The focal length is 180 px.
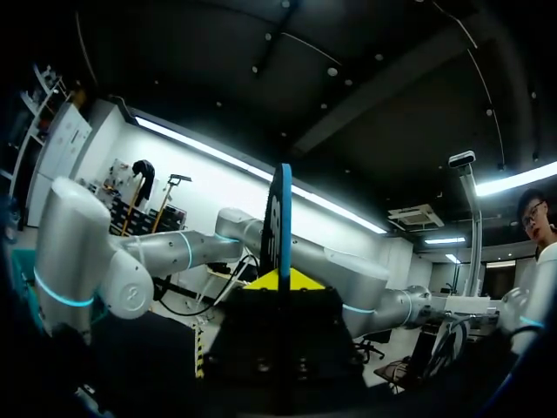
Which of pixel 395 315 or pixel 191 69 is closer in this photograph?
pixel 395 315

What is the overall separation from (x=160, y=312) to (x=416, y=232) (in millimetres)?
6015

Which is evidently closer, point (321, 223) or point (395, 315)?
point (395, 315)

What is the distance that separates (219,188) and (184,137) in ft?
3.734

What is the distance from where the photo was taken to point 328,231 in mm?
3817

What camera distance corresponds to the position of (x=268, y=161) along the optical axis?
320.9 cm

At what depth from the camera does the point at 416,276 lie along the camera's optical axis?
436.3cm

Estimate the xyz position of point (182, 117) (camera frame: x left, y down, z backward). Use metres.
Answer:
(1.789, -1.566, -2.676)

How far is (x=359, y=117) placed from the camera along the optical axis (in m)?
2.232

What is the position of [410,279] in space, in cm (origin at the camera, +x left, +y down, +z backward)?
(-391.1, 227.6, -423.9)

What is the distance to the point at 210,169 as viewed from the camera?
10.276ft

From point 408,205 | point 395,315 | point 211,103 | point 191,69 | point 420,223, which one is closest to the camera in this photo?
point 395,315

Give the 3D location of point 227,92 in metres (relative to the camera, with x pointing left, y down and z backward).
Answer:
(0.888, -1.838, -2.502)

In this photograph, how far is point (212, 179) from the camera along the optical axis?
3.116 m

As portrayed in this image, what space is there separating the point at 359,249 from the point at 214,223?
3313 millimetres

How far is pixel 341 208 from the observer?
354.5cm

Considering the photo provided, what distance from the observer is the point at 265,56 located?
1.734 m

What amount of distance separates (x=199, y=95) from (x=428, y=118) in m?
3.688

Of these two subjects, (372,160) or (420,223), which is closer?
(372,160)

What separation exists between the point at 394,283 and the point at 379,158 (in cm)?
347.7

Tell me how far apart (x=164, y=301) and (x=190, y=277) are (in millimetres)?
711

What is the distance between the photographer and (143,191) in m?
2.097

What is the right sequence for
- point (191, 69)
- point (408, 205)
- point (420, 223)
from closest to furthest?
point (191, 69), point (408, 205), point (420, 223)
